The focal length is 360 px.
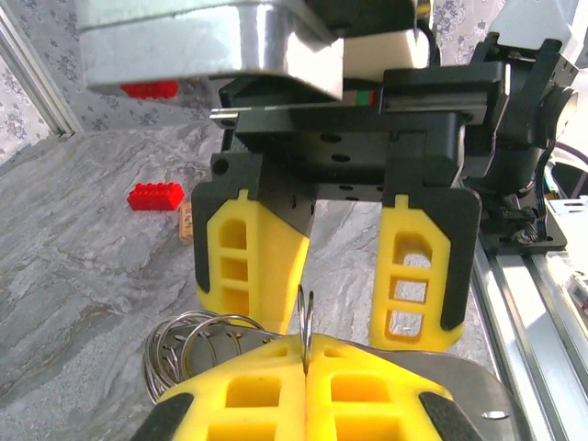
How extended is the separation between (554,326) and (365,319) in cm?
14.4

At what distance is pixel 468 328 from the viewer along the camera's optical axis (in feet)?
0.930

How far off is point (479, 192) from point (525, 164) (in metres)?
0.051

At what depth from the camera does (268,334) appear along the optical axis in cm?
12.0

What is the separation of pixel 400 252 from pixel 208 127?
574 mm

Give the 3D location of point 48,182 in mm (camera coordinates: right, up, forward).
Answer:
(-396, 61, 564)

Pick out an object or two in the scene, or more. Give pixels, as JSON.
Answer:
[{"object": "tan block", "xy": [186, 220]}, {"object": "keyring", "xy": [305, 317]}]

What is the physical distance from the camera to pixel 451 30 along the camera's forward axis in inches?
22.59

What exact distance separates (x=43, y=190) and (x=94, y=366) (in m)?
0.364

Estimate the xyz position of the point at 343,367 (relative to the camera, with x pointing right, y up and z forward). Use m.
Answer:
(0.009, -0.030, 0.073)

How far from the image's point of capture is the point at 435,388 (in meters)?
0.065

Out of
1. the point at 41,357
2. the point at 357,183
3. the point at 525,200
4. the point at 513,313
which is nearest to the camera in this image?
the point at 357,183

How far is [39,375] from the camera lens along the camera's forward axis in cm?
31.0

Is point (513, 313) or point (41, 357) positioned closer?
point (513, 313)

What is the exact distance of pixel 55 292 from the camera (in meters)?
0.380

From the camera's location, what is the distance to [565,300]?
0.288 meters

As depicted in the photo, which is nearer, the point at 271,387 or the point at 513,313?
the point at 271,387

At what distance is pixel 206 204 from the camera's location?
0.123m
